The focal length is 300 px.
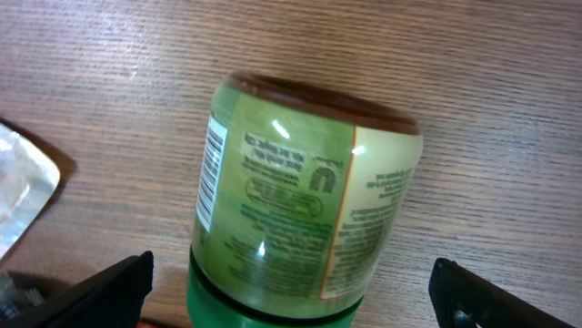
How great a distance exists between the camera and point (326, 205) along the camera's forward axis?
0.073 m

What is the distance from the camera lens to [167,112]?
13.5 cm

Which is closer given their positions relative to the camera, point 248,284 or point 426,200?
point 248,284

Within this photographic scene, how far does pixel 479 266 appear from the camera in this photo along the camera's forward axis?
15.2 cm

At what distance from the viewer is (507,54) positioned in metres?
0.122

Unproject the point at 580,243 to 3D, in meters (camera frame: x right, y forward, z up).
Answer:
(0.145, 0.145, -0.040)

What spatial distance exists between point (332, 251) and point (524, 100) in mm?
115

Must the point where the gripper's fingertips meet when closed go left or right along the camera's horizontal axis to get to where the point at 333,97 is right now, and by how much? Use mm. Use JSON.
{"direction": "right", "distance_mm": 20}

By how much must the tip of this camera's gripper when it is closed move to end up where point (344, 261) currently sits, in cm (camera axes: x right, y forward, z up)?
(1.5, -1.5, 0.8)

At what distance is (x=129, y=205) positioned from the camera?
150 millimetres

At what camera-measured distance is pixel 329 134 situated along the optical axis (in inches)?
2.74

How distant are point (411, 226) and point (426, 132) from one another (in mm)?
47

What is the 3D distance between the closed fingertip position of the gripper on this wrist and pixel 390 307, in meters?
0.098

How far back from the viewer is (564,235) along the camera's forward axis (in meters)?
0.144

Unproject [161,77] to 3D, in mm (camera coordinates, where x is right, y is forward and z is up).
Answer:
(-56, 130, 38)

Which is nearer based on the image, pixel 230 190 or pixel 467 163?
pixel 230 190

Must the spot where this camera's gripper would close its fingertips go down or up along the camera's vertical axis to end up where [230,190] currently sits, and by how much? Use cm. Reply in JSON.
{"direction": "up", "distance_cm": 2.8}

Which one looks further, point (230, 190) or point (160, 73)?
point (160, 73)

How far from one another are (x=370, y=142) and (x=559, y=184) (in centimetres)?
12.6

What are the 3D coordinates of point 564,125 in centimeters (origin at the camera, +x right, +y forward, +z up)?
(12.2, 12.9, 1.7)

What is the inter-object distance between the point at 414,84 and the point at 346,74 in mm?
29

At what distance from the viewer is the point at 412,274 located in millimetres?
155

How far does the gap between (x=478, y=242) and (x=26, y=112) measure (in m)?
0.229

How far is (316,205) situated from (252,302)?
3.4 centimetres

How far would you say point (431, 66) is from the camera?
124 mm
